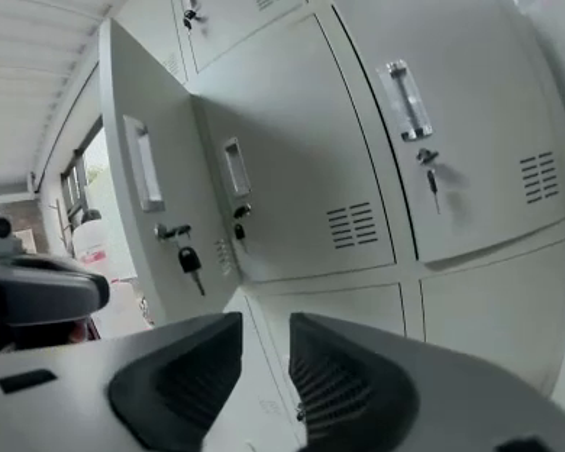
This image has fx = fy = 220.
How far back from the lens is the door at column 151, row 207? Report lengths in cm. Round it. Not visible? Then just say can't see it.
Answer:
21 cm
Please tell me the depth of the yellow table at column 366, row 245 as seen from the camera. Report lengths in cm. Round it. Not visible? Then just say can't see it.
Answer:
can't see it
